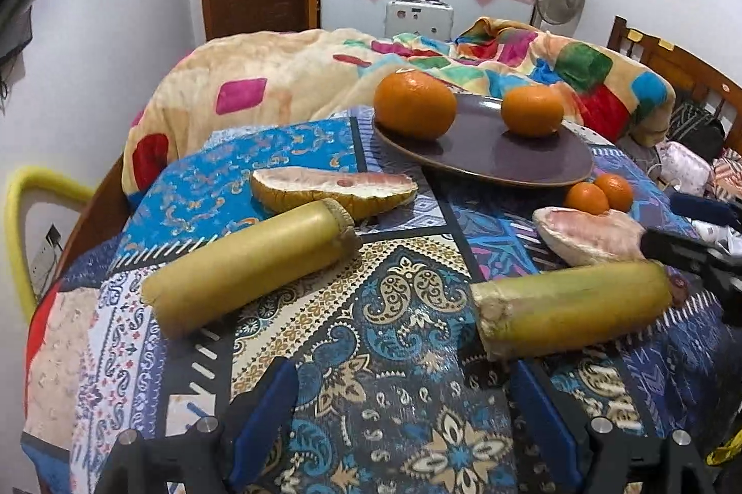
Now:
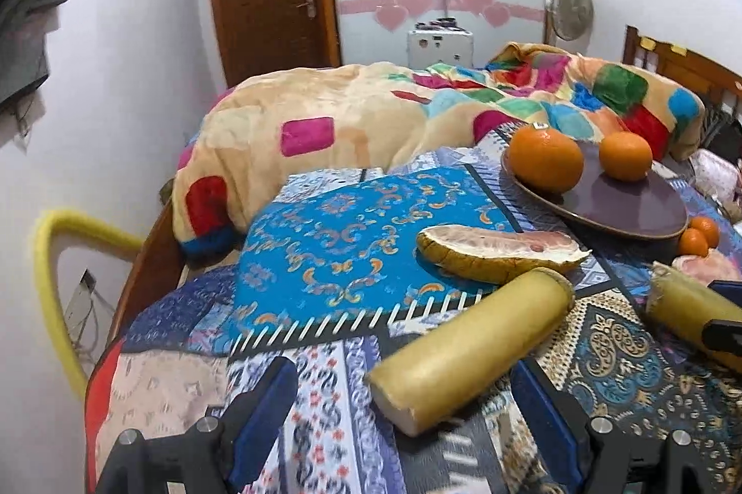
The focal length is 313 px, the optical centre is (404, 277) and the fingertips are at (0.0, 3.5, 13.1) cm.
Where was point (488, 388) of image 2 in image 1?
[244, 309]
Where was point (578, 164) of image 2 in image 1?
[446, 109]
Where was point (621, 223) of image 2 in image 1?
[491, 170]
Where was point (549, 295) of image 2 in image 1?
[316, 223]
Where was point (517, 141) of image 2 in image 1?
[382, 85]
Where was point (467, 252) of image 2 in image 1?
[274, 187]
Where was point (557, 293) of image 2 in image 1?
[326, 221]
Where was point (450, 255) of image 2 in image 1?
[262, 190]
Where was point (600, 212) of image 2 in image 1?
[471, 160]
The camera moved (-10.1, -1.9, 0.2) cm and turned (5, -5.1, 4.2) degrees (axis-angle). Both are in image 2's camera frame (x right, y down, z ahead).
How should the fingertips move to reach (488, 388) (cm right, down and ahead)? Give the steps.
In image 1: (244, 309)
Lens distortion: too large to triangulate
Depth by eye ≈ 13.9 cm
Right of the camera ≈ 4.0 cm
Down from the camera ≈ 5.3 cm
From the fingertips = (right, down, depth) - fingertips = (4.0, 5.3, 13.9) - (0.0, 3.5, 13.1) = (4.0, 1.8, 0.8) cm
If I closed now, would that point be between the fingertips? no
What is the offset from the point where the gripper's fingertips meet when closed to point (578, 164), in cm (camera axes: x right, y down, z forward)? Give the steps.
In image 1: (446, 109)
Lens distortion: too large to triangulate
Depth by eye ≈ 21.3 cm
Right of the camera ≈ 14.1 cm
Down from the camera ≈ -9.2 cm
From the fingertips = (right, down, depth) - fingertips = (14.1, -9.2, 21.3) - (0.0, 3.5, 13.1) = (14.1, -12.7, 8.2) cm
If I closed now, would that point be between the fingertips? no
